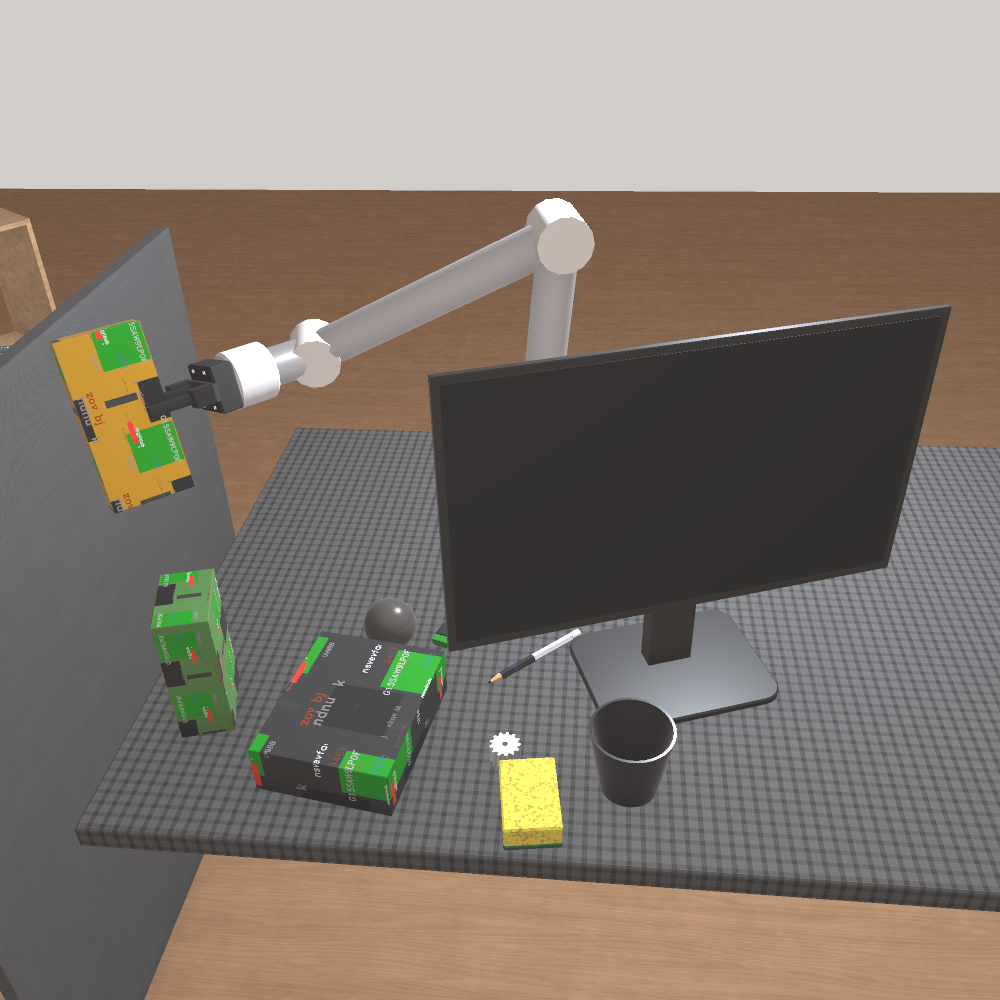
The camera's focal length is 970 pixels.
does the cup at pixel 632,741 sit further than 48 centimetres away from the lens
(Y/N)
Y

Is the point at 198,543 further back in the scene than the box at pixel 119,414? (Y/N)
Y

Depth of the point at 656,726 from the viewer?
Roughly 104.0 centimetres.

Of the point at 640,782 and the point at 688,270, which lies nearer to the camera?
That would be the point at 640,782.

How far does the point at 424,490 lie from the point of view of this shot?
154.9 centimetres.

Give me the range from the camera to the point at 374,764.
I'd estimate 100.6 centimetres.

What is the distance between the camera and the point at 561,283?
The camera is 109.8 centimetres from the point at 561,283.

